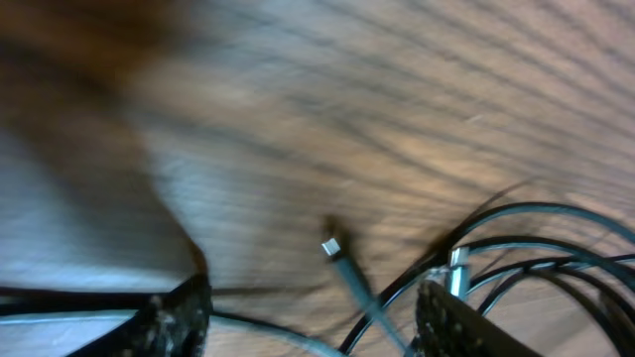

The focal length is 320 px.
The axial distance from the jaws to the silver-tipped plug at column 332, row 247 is 2.1 centimeters.
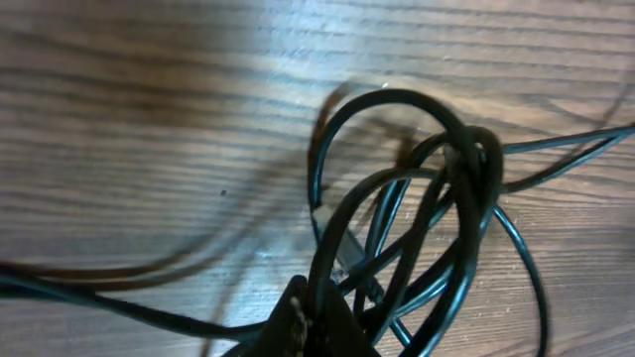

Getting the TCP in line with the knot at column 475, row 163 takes 5.2 centimeters right and 3.0 centimeters up.
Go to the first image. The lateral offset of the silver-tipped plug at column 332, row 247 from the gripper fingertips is 0.6 centimeters right.
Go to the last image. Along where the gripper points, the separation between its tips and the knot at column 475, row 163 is 2.7 centimeters.
